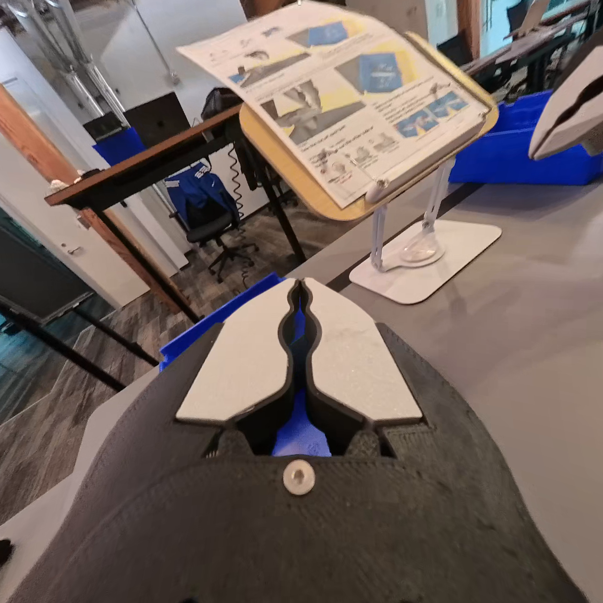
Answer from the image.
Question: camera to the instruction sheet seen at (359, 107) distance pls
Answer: The camera is 35.4 cm from the instruction sheet seen at (359, 107).

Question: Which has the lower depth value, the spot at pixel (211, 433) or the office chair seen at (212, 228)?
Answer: The spot at pixel (211, 433) is nearer the lens.

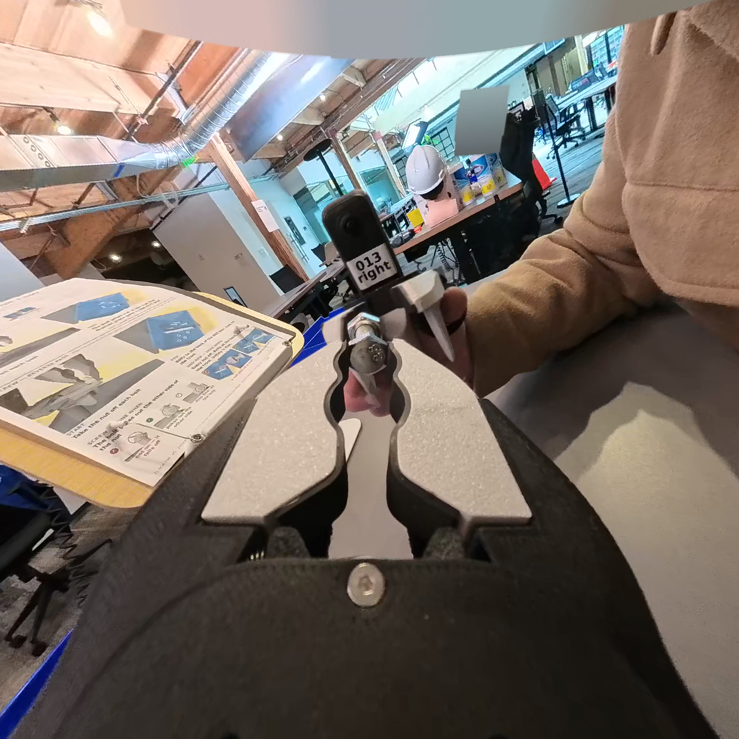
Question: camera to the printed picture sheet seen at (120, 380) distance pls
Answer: The camera is 36.1 cm from the printed picture sheet seen at (120, 380).

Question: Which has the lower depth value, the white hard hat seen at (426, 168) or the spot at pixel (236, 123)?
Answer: The white hard hat seen at (426, 168) is nearer the lens.

